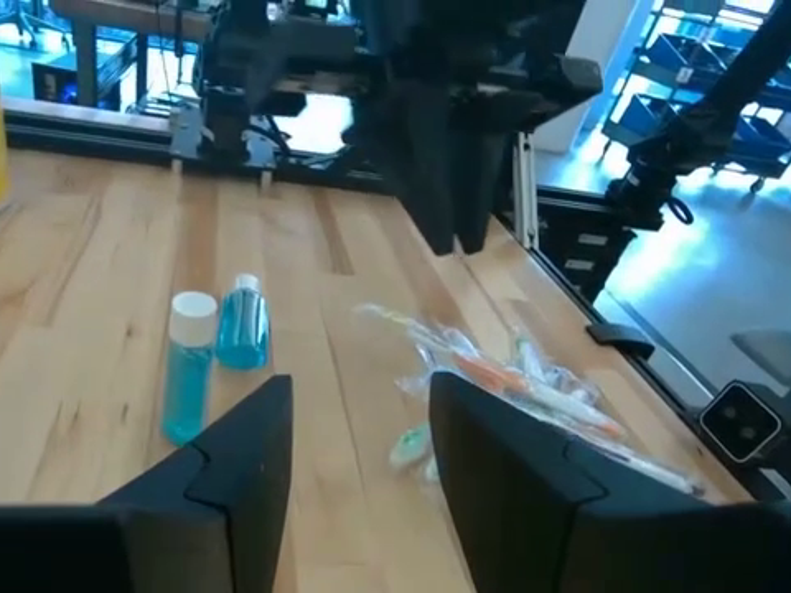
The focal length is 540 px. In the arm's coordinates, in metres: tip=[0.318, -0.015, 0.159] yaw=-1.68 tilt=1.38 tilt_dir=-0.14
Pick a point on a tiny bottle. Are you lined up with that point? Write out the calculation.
Tiny bottle: at (191, 322)
Going straight down, the gripper lands: below the picture
Error right in the picture ≈ -0.060 m
Error up in the picture ≈ 0.134 m
Picture right, in the arm's axes = (cos(yaw), sin(yaw)) = (cos(-1.68), sin(-1.68)) = (-0.109, -0.994)
Picture up, in the arm's axes = (-sin(yaw), cos(yaw)) = (0.994, -0.109)
Move = error right * picture right + error up * picture up = -0.060 * (-0.109, -0.994) + 0.134 * (0.994, -0.109) = (0.140, 0.045) m
New position = tip + move = (0.318, -0.015) + (0.140, 0.045) = (0.458, 0.030) m
Length of the move = sqrt(0.140^2 + 0.045^2) = 0.147 m
Lined up (within 0.02 m)? 0.147 >= 0.02, so no
